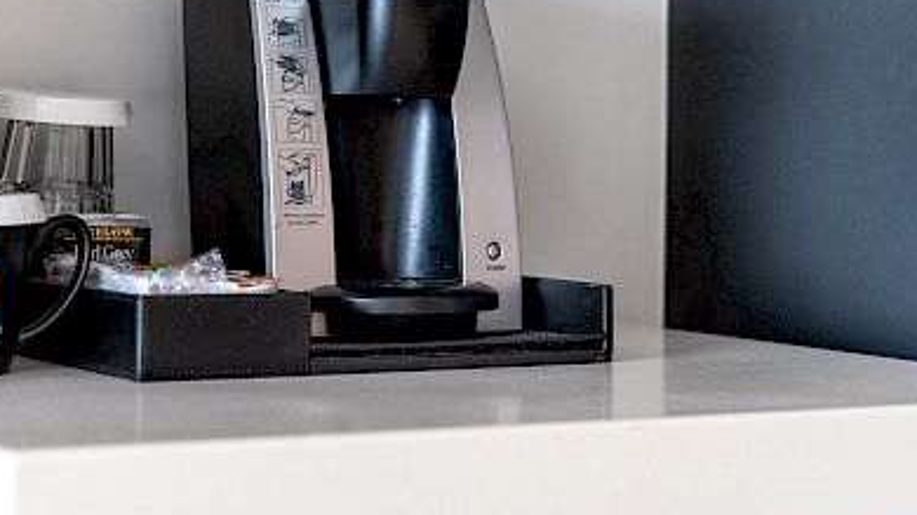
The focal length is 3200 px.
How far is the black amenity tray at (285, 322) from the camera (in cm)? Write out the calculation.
Edges: (33, 341), (614, 326)
Real span ≈ 32.0 cm
Span in pixels = √((614 - 33)² + (341 - 326)²) = 581 px
Depth = focal length × real span / span in pixels = 3200 × 32.0 / 581 = 176.2 cm
